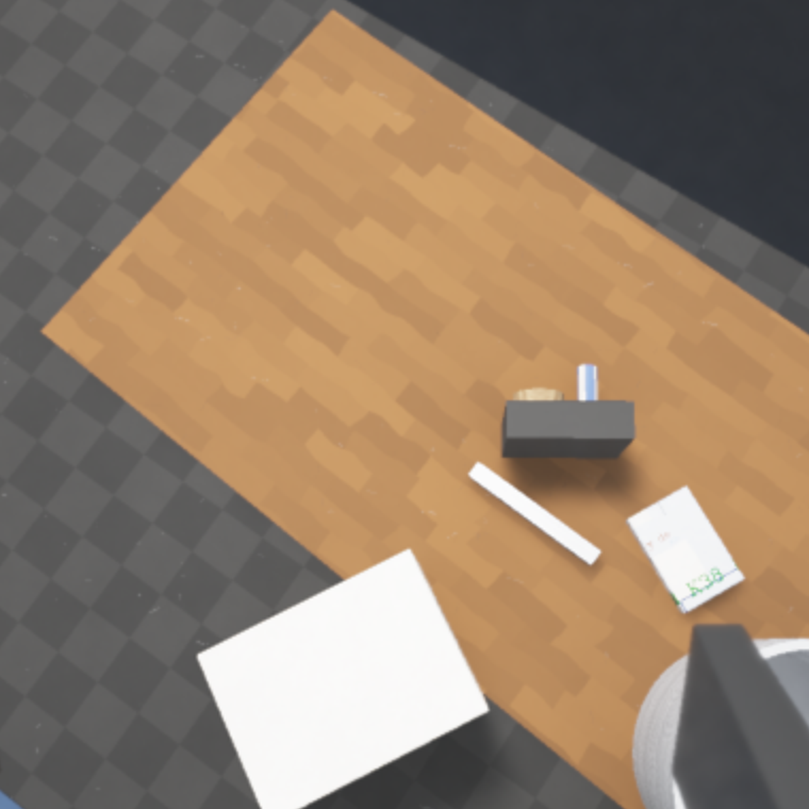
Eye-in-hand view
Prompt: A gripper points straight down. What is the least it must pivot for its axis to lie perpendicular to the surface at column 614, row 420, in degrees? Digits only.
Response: 0

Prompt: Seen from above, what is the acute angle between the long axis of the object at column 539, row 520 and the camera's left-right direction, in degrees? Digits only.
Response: 37

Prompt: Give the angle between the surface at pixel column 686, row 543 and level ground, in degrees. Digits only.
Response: 0

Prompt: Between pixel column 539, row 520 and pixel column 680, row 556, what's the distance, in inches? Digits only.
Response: 3

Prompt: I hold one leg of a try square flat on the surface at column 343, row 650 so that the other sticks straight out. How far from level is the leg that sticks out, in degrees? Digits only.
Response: 90

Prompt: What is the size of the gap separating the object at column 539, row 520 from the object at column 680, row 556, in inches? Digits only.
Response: 1

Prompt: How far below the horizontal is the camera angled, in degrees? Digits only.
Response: 76

